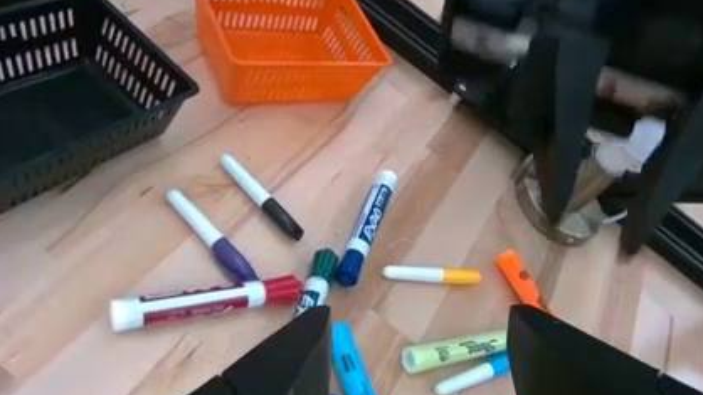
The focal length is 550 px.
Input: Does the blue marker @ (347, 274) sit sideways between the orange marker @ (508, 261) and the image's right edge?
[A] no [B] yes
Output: A
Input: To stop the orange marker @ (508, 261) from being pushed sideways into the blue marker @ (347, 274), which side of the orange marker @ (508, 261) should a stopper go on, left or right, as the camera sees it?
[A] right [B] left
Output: B
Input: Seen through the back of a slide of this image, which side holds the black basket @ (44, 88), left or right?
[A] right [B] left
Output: A
